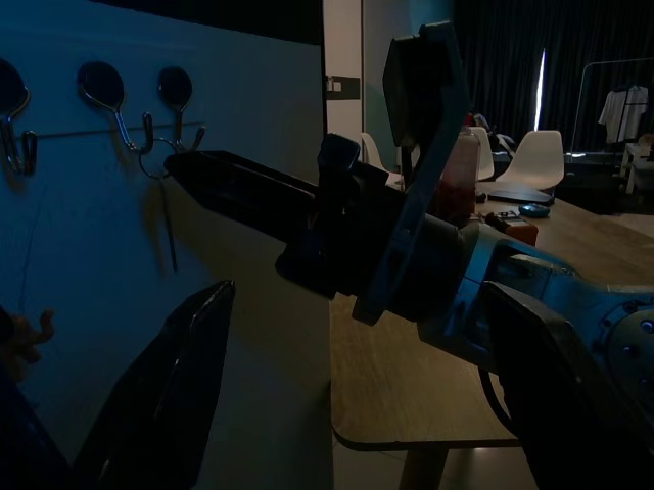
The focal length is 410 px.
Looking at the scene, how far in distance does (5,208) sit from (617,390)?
181 millimetres

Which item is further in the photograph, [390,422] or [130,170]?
[390,422]

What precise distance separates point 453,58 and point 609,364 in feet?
0.422

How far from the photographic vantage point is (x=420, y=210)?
0.521 feet

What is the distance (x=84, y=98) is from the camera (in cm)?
16.3

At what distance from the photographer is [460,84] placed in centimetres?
14.2

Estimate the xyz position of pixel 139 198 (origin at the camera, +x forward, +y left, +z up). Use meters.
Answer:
(0.191, 0.088, 0.023)

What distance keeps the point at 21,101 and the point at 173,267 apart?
0.096 m

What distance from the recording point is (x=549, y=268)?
17.0 centimetres

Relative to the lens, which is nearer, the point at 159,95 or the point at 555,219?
the point at 159,95

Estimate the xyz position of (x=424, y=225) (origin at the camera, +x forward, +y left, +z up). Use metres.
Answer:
(0.177, -0.042, 0.009)

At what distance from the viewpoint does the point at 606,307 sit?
6.38 inches

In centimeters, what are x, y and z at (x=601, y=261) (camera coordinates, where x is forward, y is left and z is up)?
(71.7, -48.7, -2.6)

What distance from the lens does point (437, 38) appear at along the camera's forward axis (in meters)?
0.140

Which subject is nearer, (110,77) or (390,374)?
(110,77)

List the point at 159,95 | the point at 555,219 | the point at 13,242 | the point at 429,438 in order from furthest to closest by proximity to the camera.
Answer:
1. the point at 555,219
2. the point at 429,438
3. the point at 159,95
4. the point at 13,242

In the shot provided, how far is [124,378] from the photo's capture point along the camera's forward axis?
0.073 m

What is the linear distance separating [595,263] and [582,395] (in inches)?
30.18

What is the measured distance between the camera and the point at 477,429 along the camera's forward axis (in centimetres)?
34.7

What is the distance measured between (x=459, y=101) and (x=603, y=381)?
104mm

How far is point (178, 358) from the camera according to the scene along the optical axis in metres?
0.075

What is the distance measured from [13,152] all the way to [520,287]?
0.199 meters

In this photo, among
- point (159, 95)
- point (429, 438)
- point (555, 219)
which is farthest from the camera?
point (555, 219)
